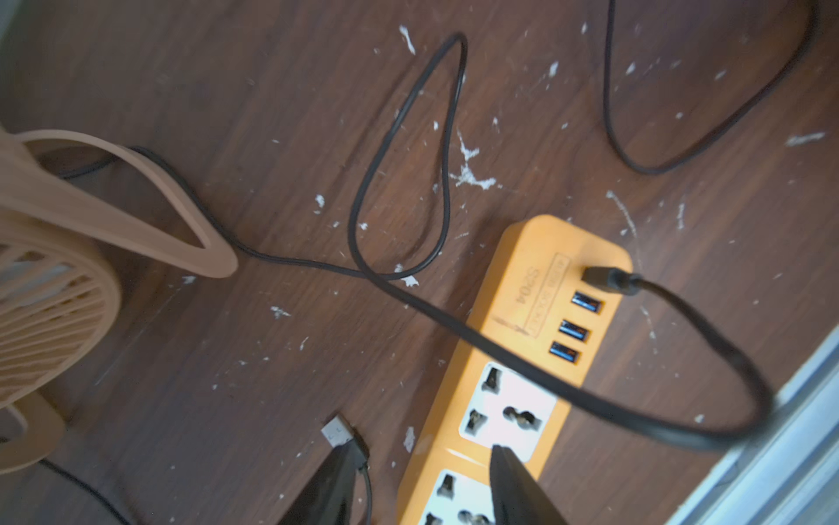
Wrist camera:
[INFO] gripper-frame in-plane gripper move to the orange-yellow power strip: 0.054 m right, 0.015 m up.
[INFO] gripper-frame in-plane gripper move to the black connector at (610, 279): 0.074 m right, 0.035 m up.
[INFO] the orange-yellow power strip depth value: 0.130 m.
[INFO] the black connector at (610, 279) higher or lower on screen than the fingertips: Higher.
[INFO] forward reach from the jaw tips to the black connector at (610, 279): 0.038 m.
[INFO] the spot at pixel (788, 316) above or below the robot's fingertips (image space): Above.
